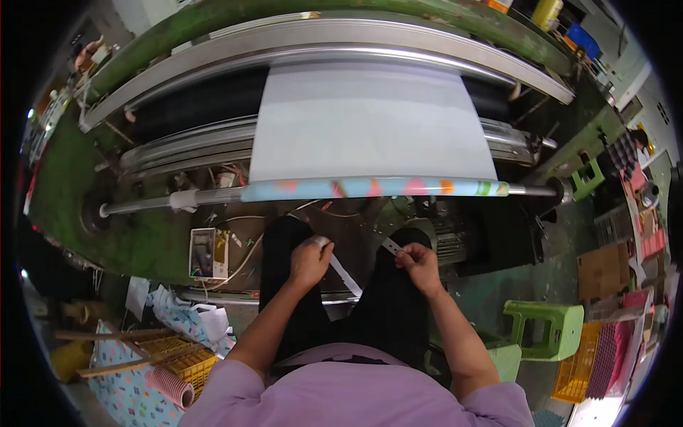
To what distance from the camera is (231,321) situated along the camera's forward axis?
0.94 m

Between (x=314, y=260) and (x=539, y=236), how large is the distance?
2.032 feet

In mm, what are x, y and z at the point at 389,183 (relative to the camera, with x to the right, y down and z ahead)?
(57, -49, 318)

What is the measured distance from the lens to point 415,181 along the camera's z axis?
0.32m

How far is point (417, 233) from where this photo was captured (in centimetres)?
54.6

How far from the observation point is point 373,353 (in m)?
0.34

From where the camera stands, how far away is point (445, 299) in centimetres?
36.3

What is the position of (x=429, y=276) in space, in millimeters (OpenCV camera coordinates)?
(150, 115, 393)

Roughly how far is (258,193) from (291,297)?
0.20 meters

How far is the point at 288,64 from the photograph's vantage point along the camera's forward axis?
384 mm

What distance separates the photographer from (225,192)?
303 millimetres

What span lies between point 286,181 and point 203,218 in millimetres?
876

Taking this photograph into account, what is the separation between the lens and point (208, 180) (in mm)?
930

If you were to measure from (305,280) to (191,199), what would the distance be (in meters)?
0.26

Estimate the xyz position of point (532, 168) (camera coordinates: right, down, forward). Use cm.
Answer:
(52.5, -14.0, 46.1)

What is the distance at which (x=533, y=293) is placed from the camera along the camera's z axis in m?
1.01
